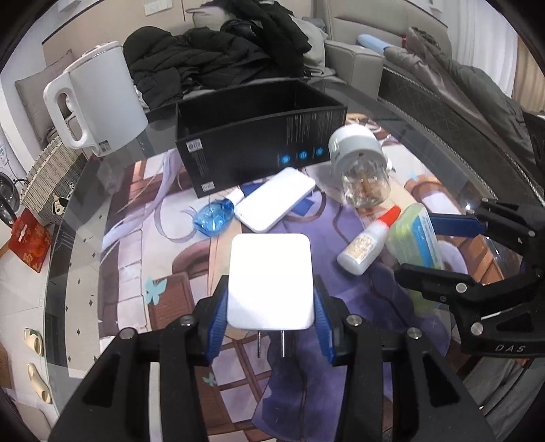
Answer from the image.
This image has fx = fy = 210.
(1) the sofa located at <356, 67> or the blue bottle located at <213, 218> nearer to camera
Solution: the blue bottle
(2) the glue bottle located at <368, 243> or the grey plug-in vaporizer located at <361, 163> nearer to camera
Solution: the glue bottle
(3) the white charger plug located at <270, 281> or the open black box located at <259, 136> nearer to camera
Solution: the white charger plug
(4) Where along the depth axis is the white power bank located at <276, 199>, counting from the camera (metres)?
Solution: 0.196 meters
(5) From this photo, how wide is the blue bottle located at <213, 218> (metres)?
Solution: 0.024 meters
